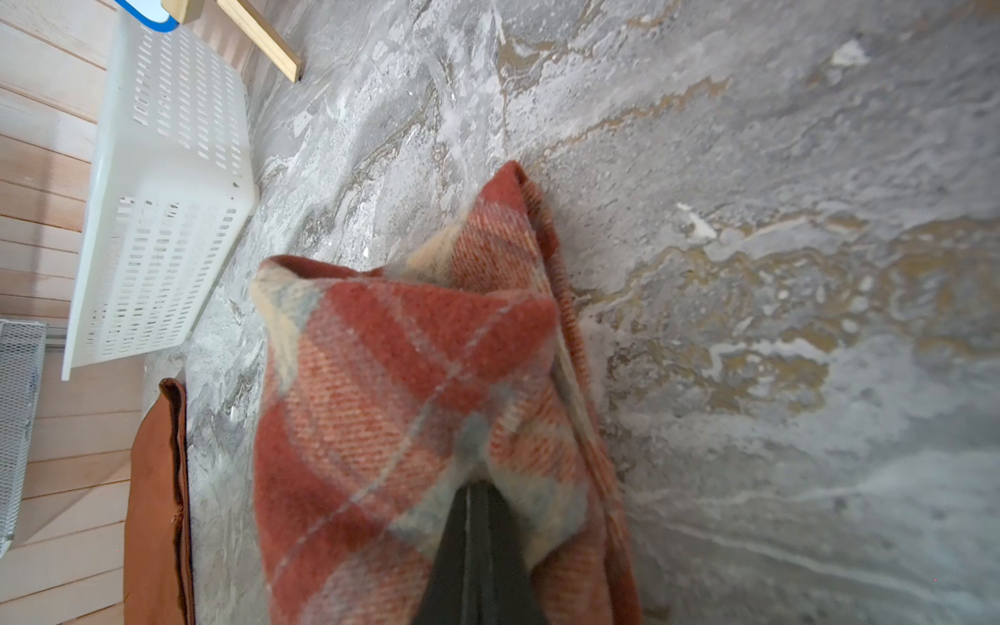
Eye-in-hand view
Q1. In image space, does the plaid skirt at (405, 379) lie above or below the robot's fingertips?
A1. In the camera image, the plaid skirt at (405, 379) is above the robot's fingertips.

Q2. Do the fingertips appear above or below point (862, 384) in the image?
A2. In the image, the fingertips are below point (862, 384).

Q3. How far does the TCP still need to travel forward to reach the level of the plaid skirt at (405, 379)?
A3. 0.4 inches ahead.

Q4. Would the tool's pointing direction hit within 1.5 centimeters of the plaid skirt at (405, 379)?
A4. no

